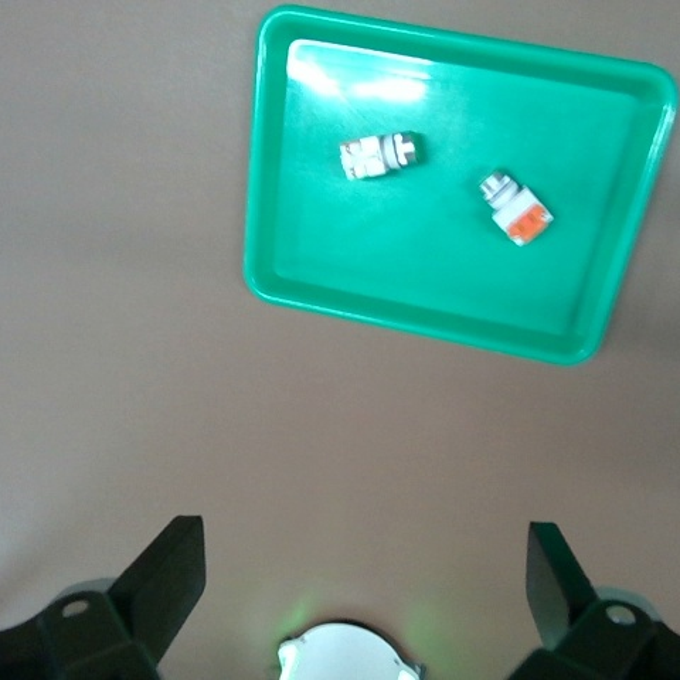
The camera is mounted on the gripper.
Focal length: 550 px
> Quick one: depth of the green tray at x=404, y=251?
Around 20.2 in.
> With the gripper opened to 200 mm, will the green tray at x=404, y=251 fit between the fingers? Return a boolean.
false
